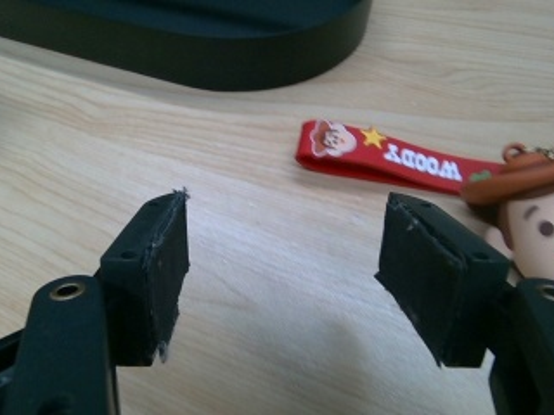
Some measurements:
Need the farther of the surface at (127, 317) and the surface at (331, 336) from the camera.
(1) the surface at (331, 336)
(2) the surface at (127, 317)
Answer:
1
Which is closer to the camera if you compare the surface at (418, 66) and the surface at (362, 191)?
(1) the surface at (362, 191)
(2) the surface at (418, 66)
Answer:
1
How far would I have to move to get from the surface at (418, 66) to the surface at (26, 208) in a straight line?
(1) 7.9 inches
(2) 4.7 inches
Answer:
1
